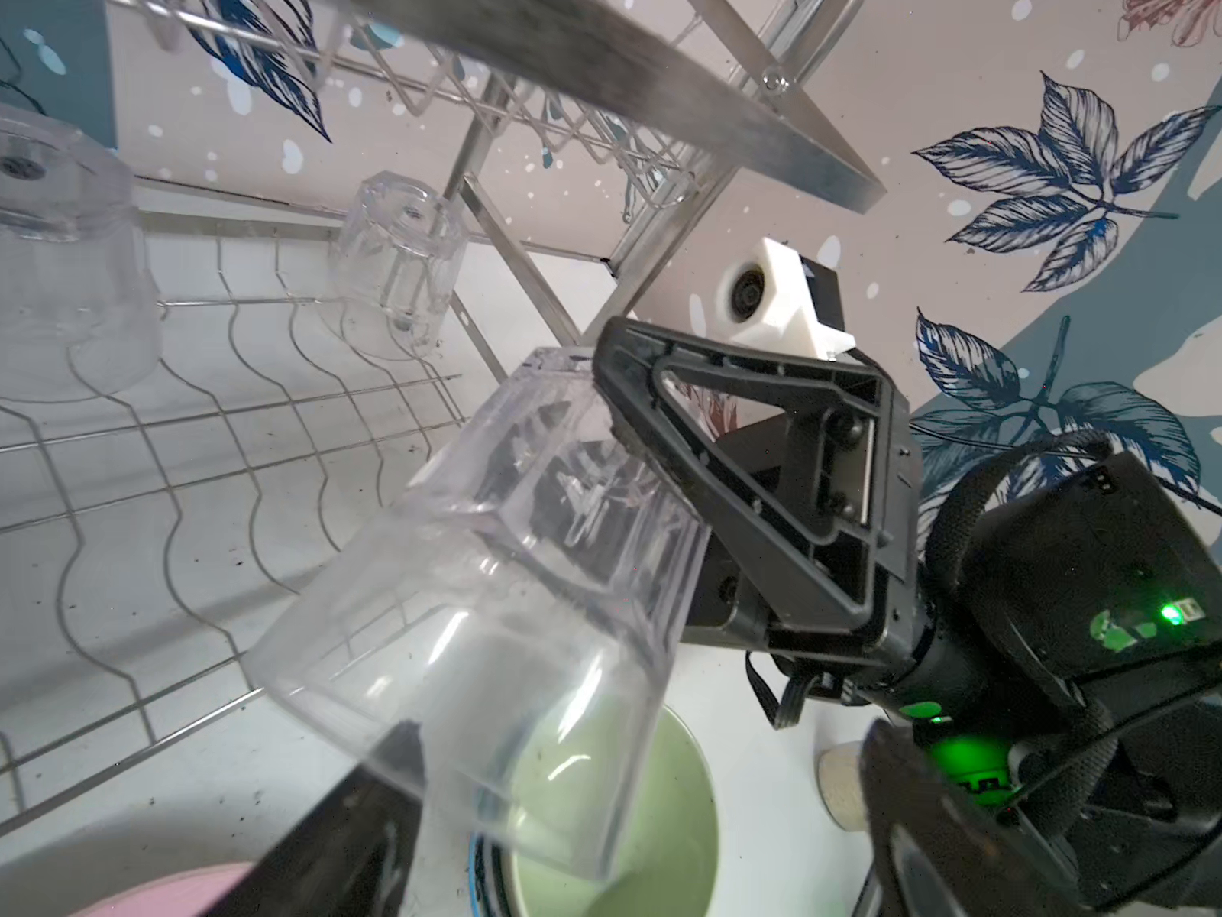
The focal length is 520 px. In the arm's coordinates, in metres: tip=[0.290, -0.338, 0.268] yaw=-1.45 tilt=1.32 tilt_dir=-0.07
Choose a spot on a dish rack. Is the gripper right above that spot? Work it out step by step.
Dish rack: pixel (126, 526)
Spot straight below the gripper: (317, 909)
Offset right in the picture ≈ -0.151 m
Offset up in the picture ≈ 0.136 m
Picture right, in the arm's axes = (cos(yaw), sin(yaw)) = (cos(-1.45), sin(-1.45)) = (0.121, -0.993)
Picture up, in the arm's axes = (-sin(yaw), cos(yaw)) = (0.993, 0.121)
Move = offset right × picture right + offset up × picture up = -0.151 × (0.121, -0.993) + 0.136 × (0.993, 0.121) = (0.117, 0.166) m
Goal = tip + move = (0.290, -0.338) + (0.117, 0.166) = (0.407, -0.172) m
Distance to move = √(0.117² + 0.166²) = 0.203 m
Lined up (within 0.02 m)? 0.203 ≥ 0.02, so no
